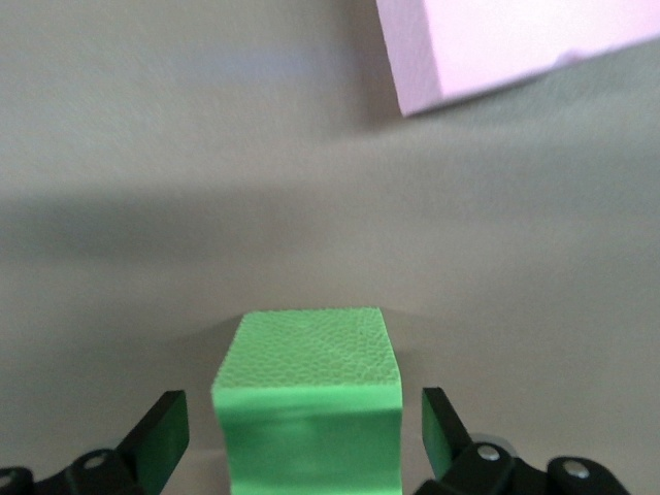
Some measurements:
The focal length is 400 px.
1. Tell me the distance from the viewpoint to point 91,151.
Depth: 16.2 cm.
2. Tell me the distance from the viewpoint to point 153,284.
Depth: 17.7 cm.
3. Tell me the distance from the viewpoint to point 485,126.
Depth: 16.2 cm.
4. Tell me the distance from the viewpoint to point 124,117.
Depth: 15.9 cm.
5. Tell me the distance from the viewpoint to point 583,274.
Depth: 17.9 cm.
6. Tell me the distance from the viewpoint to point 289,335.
Depth: 15.8 cm.
